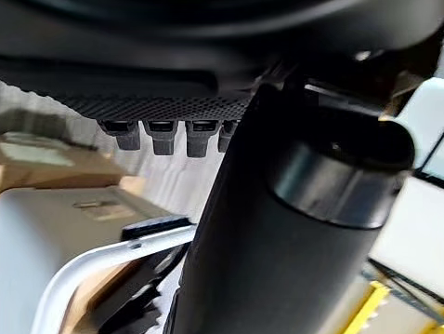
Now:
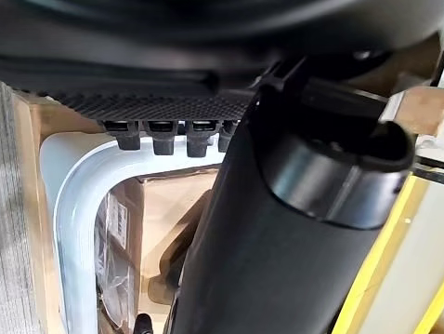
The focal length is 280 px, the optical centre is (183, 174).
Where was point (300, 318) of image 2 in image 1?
on the gripper
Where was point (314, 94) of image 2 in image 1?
on the gripper
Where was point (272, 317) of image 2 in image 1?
on the gripper
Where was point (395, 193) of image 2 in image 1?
on the gripper
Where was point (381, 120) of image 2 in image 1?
on the gripper
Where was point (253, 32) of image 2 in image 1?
on the gripper
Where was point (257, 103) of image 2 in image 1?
on the gripper
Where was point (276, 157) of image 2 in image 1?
on the gripper
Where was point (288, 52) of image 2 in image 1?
on the gripper
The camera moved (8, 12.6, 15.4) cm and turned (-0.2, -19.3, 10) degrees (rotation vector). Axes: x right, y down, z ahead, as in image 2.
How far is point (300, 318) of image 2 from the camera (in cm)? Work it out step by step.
Match in image 1: it moves with the camera, so can't triangulate
Depth: about 6.2 cm
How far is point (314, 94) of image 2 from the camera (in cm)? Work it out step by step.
Match in image 1: it moves with the camera, so can't triangulate
Depth: about 5.2 cm
